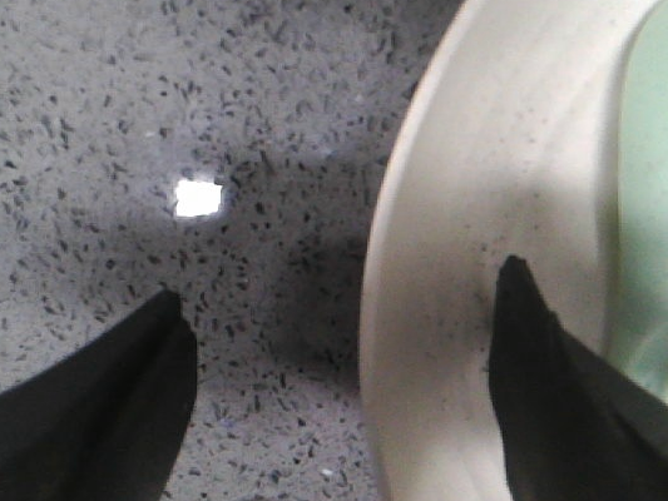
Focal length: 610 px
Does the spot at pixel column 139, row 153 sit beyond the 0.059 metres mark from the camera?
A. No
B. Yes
B
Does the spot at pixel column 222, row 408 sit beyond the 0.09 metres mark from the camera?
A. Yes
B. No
A
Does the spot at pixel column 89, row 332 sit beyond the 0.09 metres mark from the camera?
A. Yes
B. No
A
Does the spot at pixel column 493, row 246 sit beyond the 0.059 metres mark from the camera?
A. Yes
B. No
A
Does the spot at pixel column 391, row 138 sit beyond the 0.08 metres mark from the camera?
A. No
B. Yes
B
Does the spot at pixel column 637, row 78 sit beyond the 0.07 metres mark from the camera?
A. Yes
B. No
A
